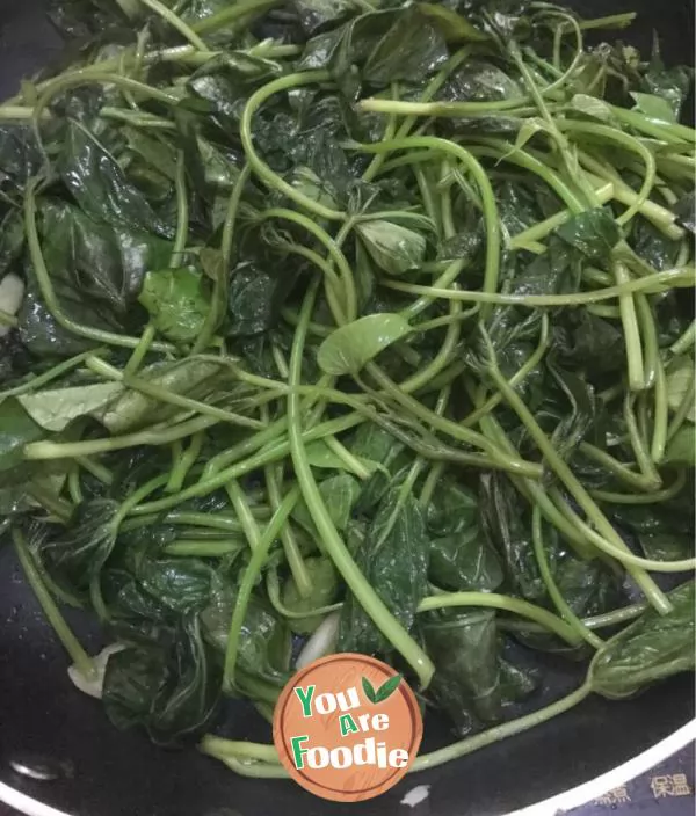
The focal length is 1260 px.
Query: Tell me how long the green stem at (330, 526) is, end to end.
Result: 134 mm
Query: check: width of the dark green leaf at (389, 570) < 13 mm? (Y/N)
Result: N
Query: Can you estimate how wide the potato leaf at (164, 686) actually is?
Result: 40 mm
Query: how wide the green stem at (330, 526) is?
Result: 5 mm
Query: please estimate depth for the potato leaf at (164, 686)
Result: 436 mm
